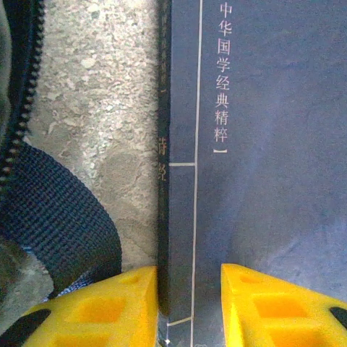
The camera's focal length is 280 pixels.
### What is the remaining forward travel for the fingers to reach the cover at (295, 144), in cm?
about 3.0 centimeters

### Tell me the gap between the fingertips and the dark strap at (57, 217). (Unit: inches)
about 1.8 inches

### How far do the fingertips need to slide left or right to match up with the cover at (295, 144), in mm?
right 40 millimeters

